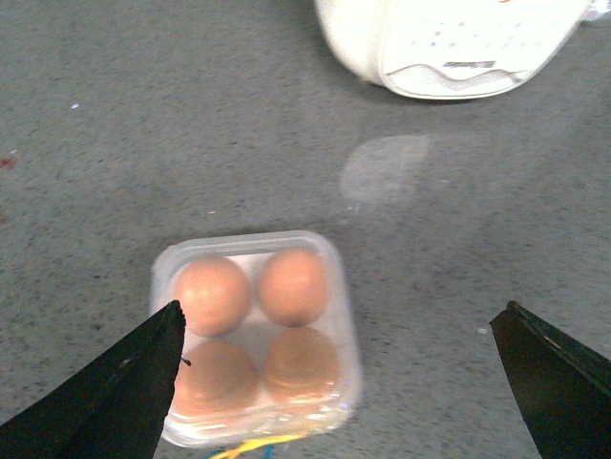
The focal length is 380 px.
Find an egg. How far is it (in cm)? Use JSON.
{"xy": [213, 286], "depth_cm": 19.3}
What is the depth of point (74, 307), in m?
0.238
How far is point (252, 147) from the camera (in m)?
0.316
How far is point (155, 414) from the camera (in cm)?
8.5
